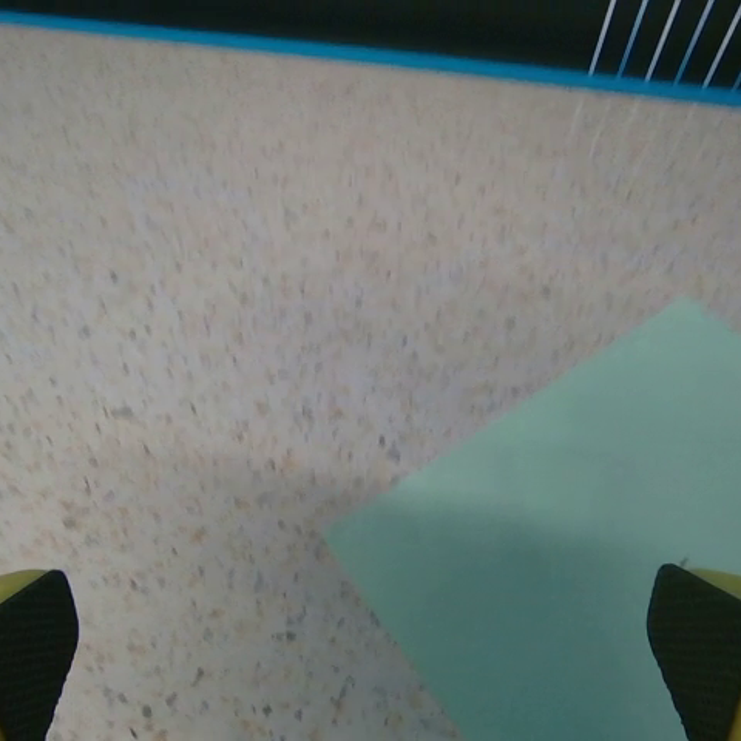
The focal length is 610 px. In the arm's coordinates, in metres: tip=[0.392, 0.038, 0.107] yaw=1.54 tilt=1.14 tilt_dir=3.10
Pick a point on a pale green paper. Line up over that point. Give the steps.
Pale green paper: at (508, 562)
Where the gripper would land: (355, 716)
Error right in the picture ≈ 0.050 m
Error up in the picture ≈ 0.044 m
Picture right, in the arm's axes = (cos(yaw), sin(yaw)) = (cos(1.54), sin(1.54)) = (0.031, 1.000)
Picture up, in the arm's axes = (-sin(yaw), cos(yaw)) = (-1.000, 0.031)
Move = error right * picture right + error up * picture up = 0.050 * (0.031, 1.000) + 0.044 * (-1.000, 0.031) = (-0.042, 0.051) m
New position = tip + move = (0.392, 0.038) + (-0.042, 0.051) = (0.350, 0.089) m
Distance to move = sqrt((-0.042)^2 + 0.051^2) = 0.066 m
Lined up before the move (within 0.02 m)? 0.066 >= 0.02, so no
